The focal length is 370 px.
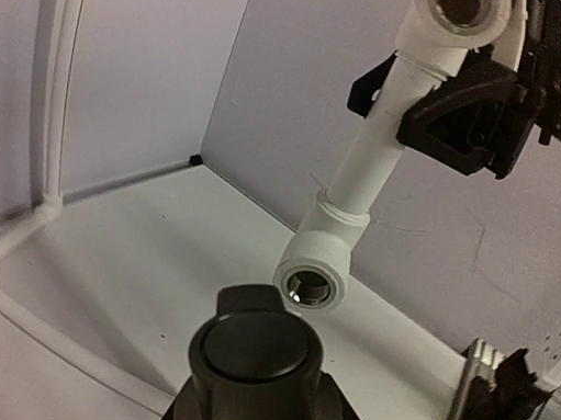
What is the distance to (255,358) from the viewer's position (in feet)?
0.21

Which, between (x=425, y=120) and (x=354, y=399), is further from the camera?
(x=354, y=399)

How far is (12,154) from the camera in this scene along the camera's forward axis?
19.04 inches

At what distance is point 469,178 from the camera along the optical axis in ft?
1.87

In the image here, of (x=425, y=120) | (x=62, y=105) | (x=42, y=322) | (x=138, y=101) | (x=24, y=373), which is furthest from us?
(x=138, y=101)

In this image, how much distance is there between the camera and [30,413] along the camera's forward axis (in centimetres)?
30.0

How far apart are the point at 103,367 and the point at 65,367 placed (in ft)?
0.16

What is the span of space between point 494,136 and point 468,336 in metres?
0.58

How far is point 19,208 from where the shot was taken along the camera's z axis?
539 mm

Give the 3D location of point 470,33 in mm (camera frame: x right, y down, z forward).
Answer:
(79, -71, 128)

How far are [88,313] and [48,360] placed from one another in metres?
0.09

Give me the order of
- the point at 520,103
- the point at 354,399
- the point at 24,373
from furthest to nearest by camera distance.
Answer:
the point at 354,399 → the point at 24,373 → the point at 520,103

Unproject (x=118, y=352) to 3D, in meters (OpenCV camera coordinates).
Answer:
(-0.199, 0.179, 0.411)

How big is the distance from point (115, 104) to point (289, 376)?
0.66 meters

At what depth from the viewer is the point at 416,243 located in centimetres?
65.4

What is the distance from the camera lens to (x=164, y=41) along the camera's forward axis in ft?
1.99

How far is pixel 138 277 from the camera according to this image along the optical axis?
1.708ft

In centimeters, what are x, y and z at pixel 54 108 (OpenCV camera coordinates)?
(-30.5, -13.7, 42.8)

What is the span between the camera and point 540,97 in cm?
17.7

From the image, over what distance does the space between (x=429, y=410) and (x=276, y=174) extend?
541mm

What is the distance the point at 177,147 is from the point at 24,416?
638mm

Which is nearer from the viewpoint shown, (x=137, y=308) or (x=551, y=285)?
(x=137, y=308)

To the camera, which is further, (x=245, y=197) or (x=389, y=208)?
(x=245, y=197)
